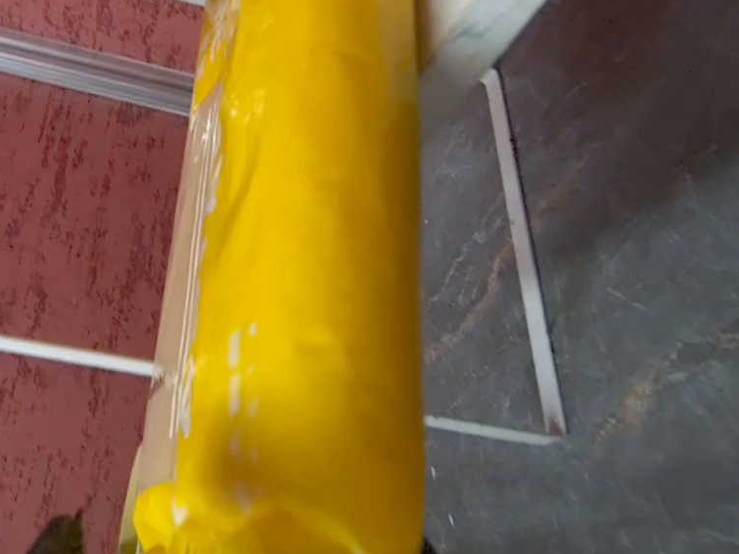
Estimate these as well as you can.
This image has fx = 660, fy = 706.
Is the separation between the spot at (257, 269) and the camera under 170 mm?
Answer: yes
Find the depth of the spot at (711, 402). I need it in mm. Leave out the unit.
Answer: 268
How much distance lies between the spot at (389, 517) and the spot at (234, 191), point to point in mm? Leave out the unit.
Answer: 50
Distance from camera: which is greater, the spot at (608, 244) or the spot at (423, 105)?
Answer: spot at (608, 244)
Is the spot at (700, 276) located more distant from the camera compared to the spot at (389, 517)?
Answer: yes
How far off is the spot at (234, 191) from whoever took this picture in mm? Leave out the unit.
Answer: 106
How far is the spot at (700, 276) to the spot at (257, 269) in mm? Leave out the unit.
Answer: 226
